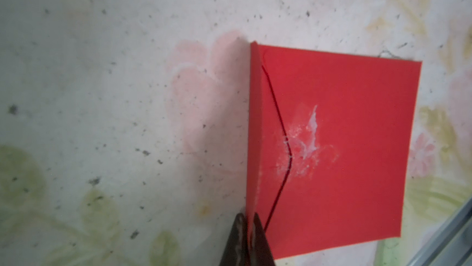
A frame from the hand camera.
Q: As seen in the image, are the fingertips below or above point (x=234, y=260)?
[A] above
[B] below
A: [A] above
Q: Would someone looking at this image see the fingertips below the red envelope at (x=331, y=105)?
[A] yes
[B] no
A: [A] yes
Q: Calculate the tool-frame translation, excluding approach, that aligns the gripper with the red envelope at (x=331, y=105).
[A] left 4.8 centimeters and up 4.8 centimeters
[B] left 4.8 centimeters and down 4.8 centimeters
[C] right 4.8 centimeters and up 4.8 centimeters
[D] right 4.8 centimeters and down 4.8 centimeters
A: [C] right 4.8 centimeters and up 4.8 centimeters
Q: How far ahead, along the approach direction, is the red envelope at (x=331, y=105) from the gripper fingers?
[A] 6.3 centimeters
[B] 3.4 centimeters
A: [B] 3.4 centimeters
